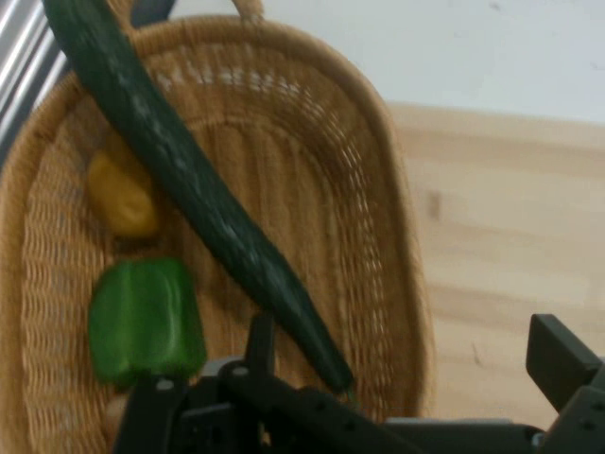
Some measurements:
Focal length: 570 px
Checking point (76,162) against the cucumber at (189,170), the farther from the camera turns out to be point (76,162).
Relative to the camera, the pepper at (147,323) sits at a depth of 14 in.
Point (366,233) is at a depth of 16 in.
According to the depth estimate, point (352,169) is 16 in from the camera.
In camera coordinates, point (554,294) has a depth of 16 in.
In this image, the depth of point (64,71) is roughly 25 in.
